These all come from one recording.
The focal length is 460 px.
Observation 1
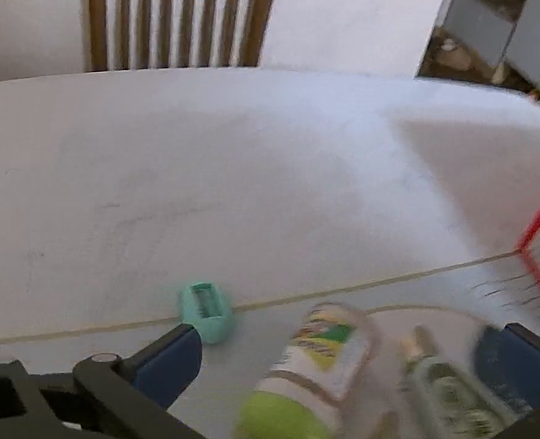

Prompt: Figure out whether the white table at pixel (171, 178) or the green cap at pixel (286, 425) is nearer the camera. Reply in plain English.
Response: Should be the green cap.

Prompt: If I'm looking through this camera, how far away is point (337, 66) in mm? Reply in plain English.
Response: It's 1239 millimeters away.

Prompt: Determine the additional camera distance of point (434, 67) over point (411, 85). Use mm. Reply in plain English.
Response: I'd say 1891 millimeters.

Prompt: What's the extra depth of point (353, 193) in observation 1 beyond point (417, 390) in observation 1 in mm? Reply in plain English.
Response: About 125 millimeters further away.

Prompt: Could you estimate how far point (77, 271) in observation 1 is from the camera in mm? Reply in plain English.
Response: Its depth is about 277 millimeters.

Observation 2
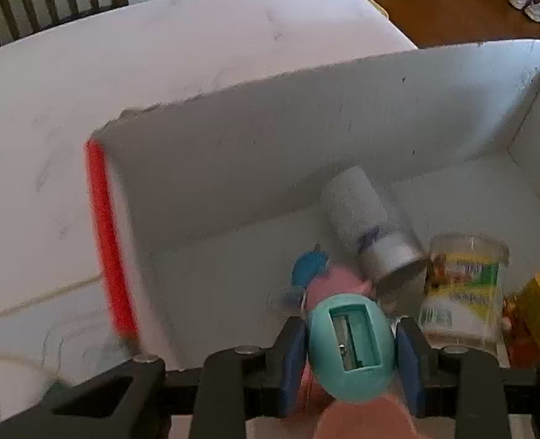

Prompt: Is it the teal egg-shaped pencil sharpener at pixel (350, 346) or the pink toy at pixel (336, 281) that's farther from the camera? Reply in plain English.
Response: It's the pink toy.

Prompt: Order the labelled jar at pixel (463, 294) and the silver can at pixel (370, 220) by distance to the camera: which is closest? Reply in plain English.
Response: The labelled jar is nearer the lens.

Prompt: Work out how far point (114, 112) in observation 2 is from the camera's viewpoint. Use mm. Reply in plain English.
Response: 335 millimeters or so.

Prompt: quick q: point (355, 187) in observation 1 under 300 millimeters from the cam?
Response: no

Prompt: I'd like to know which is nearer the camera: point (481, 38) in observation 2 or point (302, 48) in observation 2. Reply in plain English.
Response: Looks like point (302, 48) in observation 2.

